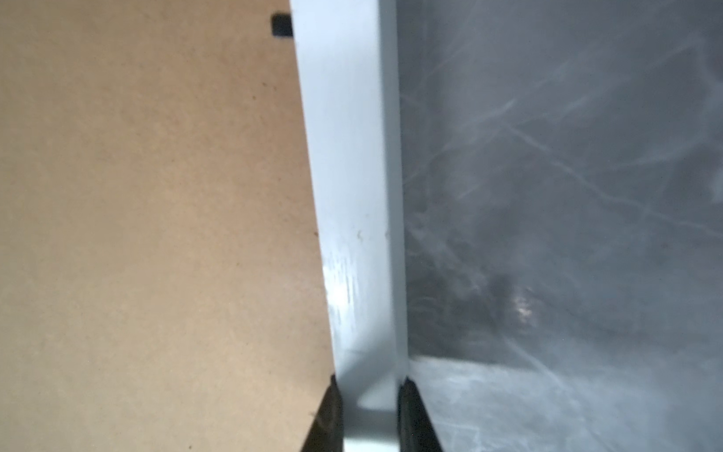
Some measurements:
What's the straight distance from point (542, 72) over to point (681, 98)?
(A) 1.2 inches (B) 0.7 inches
A
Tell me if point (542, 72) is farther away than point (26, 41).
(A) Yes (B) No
B
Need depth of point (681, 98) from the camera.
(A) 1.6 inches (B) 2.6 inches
B
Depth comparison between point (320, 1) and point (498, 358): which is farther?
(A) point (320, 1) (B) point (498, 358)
B
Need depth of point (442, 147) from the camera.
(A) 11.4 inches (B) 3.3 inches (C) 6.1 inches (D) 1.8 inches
B
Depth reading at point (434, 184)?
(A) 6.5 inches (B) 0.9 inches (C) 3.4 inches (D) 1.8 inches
C
